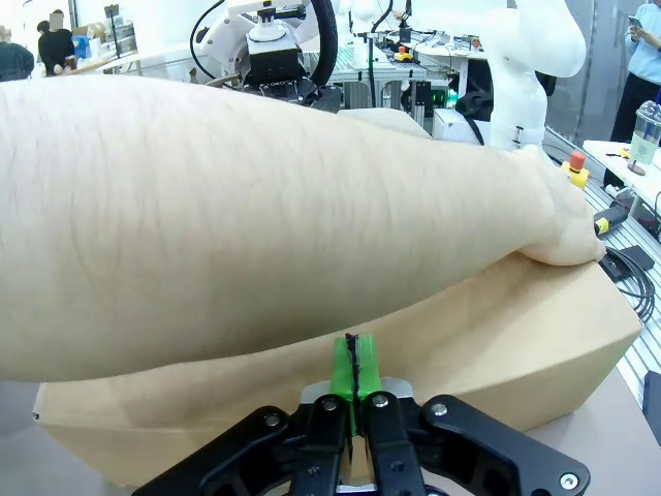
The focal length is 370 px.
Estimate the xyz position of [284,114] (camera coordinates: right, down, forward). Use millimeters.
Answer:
(-14, -42, 107)

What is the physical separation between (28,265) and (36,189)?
1.7 cm

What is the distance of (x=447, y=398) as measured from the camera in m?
0.100

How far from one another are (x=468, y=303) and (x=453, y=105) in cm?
242.8

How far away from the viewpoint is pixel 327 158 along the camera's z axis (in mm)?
107

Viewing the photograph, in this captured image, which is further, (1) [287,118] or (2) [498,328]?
(2) [498,328]

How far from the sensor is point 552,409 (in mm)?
207

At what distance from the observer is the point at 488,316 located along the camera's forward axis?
0.612 feet

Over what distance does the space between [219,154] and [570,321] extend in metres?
0.197

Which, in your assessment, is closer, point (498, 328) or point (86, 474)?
point (498, 328)

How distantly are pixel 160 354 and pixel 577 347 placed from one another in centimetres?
19.4

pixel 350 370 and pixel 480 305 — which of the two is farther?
pixel 480 305

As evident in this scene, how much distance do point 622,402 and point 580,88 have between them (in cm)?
361.1

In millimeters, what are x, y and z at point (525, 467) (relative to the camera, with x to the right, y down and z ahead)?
(48, 52, 72)

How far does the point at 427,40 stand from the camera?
2013 millimetres

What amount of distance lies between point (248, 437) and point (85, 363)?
1.93 inches

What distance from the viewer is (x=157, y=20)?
2.994m

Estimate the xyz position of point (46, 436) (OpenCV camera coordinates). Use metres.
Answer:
(-0.237, 0.154, 0.220)

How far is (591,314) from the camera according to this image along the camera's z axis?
180 millimetres

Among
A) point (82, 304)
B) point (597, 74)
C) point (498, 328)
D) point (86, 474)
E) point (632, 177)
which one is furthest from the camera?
point (597, 74)

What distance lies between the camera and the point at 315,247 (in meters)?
0.103

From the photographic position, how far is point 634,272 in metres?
0.516

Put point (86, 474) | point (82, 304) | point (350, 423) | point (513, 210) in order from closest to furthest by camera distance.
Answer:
point (82, 304), point (350, 423), point (513, 210), point (86, 474)
